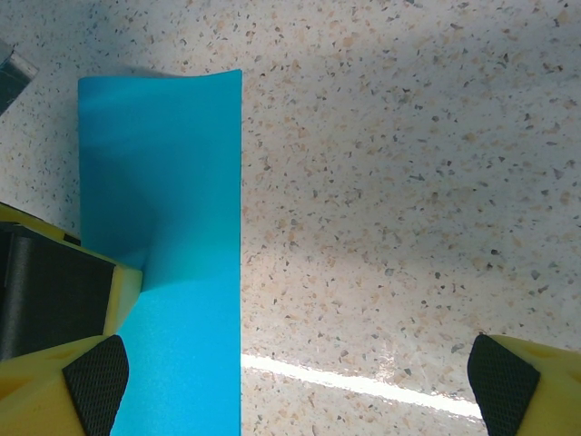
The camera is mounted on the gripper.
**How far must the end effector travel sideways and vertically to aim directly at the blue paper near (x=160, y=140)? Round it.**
The move is 7 cm left and 3 cm up.

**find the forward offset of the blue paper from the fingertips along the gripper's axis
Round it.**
12 cm or so.

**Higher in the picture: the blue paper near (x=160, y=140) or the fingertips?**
The blue paper near (x=160, y=140) is higher in the picture.

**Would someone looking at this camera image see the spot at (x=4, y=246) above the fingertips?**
Yes.

